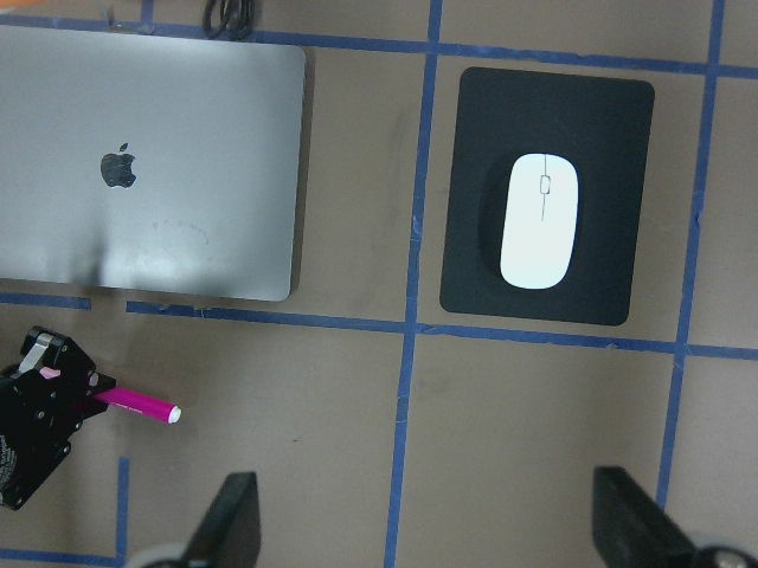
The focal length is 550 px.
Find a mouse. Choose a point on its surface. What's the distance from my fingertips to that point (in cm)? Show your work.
Where the fingertips would meet: pixel (421, 482), depth ≈ 16.0 cm
Mouse: pixel (543, 184), depth ≈ 45.1 cm
Forward = object depth - fingertip depth = 45.1 - 16.0 = 29.1 cm
Right of the fingertips ≈ 12.0 cm
Down from the fingertips ≈ -14.0 cm
Total distance = √(forward² + right² + down²) = √(29.1² + 12.0² + (-14.0)²) = 34.5 cm
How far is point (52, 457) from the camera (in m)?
0.39
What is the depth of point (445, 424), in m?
0.49
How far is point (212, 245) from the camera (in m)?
0.47
